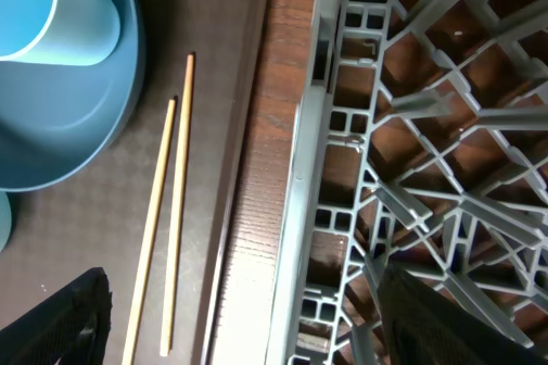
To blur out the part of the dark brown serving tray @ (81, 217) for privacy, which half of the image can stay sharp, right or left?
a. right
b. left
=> a
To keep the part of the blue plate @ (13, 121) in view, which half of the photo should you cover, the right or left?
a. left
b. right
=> b
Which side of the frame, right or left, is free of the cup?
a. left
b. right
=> b
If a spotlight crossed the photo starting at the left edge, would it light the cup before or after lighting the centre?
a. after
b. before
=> b
